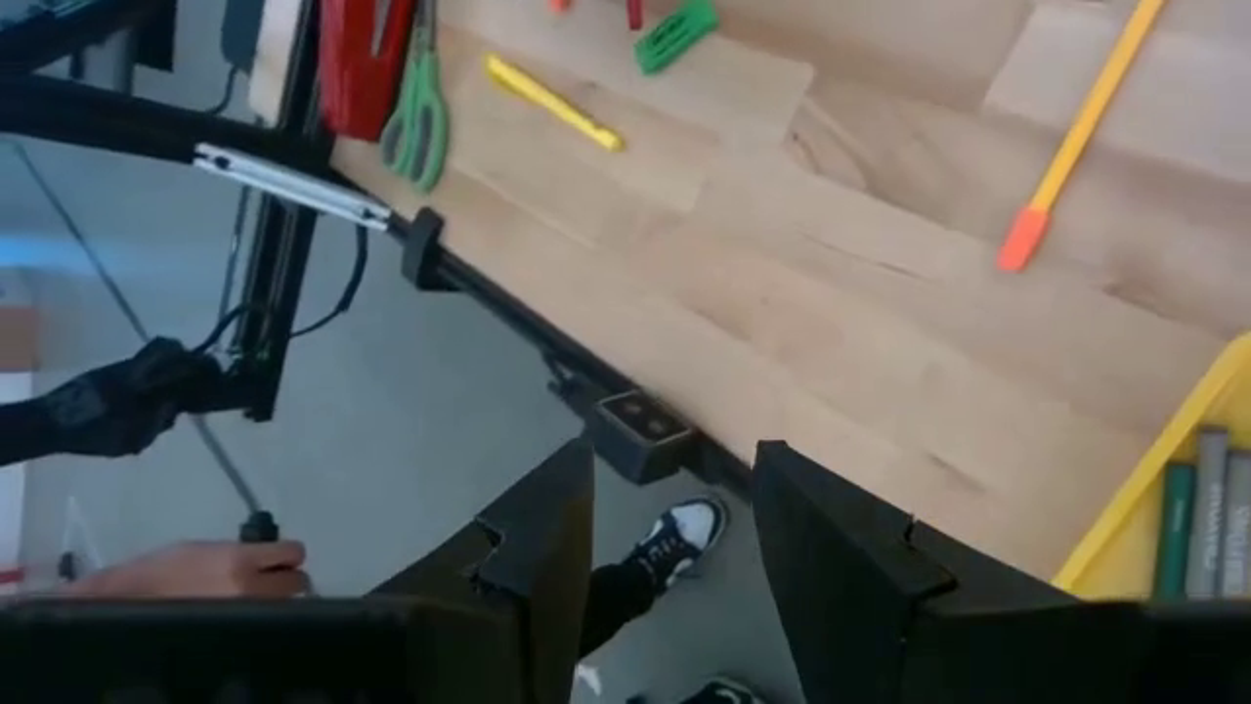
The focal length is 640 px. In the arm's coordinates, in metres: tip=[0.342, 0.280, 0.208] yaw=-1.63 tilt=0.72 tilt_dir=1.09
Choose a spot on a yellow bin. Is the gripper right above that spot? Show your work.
Yellow bin: pixel (1126, 544)
Spot straight below the gripper: (952, 366)
Error right in the image: about 0.065 m
Error up in the image: about -0.065 m
Image right, in the arm's axes = (cos(yaw), sin(yaw)) = (cos(-1.63), sin(-1.63)) = (-0.059, -0.998)
Image up, in the arm's axes = (-sin(yaw), cos(yaw)) = (0.998, -0.059)
Move = error right * image right + error up * image up = 0.065 * (-0.059, -0.998) + (-0.065) * (0.998, -0.059) = (-0.069, -0.061) m
New position = tip + move = (0.342, 0.280) + (-0.069, -0.061) = (0.273, 0.219) m
Length of the move = sqrt((-0.069)^2 + (-0.061)^2) = 0.092 m
Lined up (within 0.02 m)? 0.092 >= 0.02, so no
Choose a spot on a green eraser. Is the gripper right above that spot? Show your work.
Green eraser: pixel (675, 30)
Spot straight below the gripper: (952, 366)
Error right in the image: about -0.147 m
Error up in the image: about 0.179 m
Image right, in the arm's axes = (cos(yaw), sin(yaw)) = (cos(-1.63), sin(-1.63)) = (-0.059, -0.998)
Image up, in the arm's axes = (-sin(yaw), cos(yaw)) = (0.998, -0.059)
Move = error right * image right + error up * image up = -0.147 * (-0.059, -0.998) + 0.179 * (0.998, -0.059) = (0.187, 0.136) m
New position = tip + move = (0.342, 0.280) + (0.187, 0.136) = (0.529, 0.416) m
Length of the move = sqrt(0.187^2 + 0.136^2) = 0.231 m
Lined up (within 0.02 m)? 0.231 >= 0.02, so no
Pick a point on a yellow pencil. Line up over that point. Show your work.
Yellow pencil: pixel (511, 77)
Spot straight below the gripper: (952, 366)
Error right in the image: about -0.275 m
Error up in the image: about 0.178 m
Image right, in the arm's axes = (cos(yaw), sin(yaw)) = (cos(-1.63), sin(-1.63)) = (-0.059, -0.998)
Image up, in the arm's axes = (-sin(yaw), cos(yaw)) = (0.998, -0.059)
Move = error right * image right + error up * image up = -0.275 * (-0.059, -0.998) + 0.178 * (0.998, -0.059) = (0.194, 0.264) m
New position = tip + move = (0.342, 0.280) + (0.194, 0.264) = (0.536, 0.544) m
Length of the move = sqrt(0.194^2 + 0.264^2) = 0.328 m
Lined up to begin with (within 0.02 m)? 0.328 >= 0.02, so no
